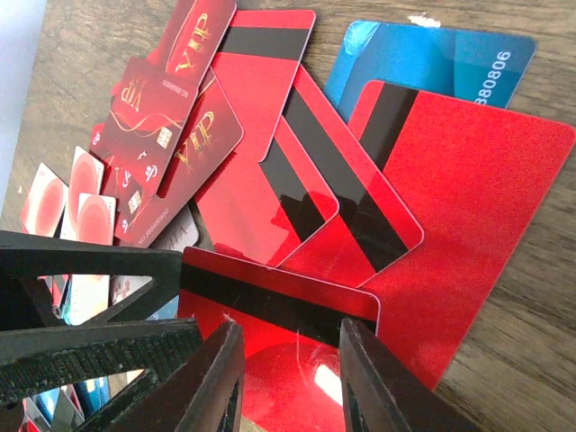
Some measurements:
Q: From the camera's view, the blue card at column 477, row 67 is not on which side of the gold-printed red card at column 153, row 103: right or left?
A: left
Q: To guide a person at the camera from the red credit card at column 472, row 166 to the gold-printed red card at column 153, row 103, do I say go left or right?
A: left
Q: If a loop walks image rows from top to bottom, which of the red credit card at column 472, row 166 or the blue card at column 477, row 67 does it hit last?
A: the red credit card
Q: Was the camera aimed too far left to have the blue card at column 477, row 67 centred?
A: yes
